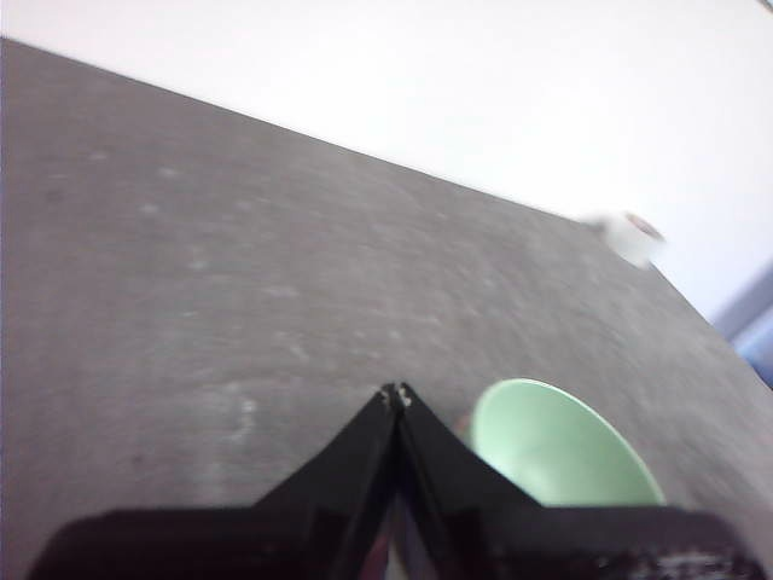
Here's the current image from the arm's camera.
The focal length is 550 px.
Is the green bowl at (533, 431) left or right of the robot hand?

right

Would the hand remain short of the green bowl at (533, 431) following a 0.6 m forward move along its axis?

no

